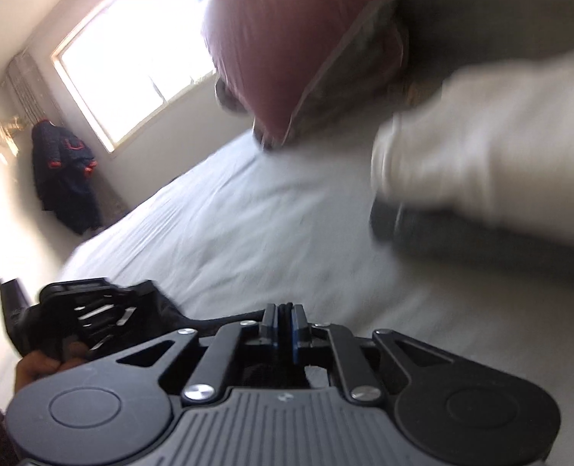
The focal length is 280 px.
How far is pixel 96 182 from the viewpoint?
2.225m

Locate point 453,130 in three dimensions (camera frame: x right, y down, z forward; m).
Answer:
(0.104, -0.065, 0.148)

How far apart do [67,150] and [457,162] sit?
9.016 feet

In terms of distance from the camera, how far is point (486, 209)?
0.386 ft

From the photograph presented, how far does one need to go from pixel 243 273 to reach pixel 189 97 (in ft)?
7.383

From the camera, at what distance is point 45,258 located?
1753mm

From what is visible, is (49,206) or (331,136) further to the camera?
(49,206)

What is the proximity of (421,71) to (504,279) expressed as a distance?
1.877 feet

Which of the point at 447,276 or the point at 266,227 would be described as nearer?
the point at 447,276

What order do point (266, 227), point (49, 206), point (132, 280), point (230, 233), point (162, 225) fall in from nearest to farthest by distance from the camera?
point (266, 227) < point (230, 233) < point (132, 280) < point (162, 225) < point (49, 206)

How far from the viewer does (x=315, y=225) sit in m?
0.300

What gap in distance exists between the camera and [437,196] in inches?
5.53

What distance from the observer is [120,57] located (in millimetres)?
1878

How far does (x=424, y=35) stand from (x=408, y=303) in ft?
2.060

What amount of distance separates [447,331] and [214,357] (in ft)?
0.442

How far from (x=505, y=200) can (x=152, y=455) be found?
0.512ft

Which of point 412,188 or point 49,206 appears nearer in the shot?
point 412,188

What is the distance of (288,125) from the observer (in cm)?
53.0

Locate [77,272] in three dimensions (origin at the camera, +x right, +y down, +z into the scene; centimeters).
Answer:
(-96.9, 17.8, 104.8)

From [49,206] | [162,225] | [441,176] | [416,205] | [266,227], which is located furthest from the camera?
[49,206]

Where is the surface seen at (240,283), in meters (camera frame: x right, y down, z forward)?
(-0.049, 0.053, 0.294)

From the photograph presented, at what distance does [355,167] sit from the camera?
1.148 ft

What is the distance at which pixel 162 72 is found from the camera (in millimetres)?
2028
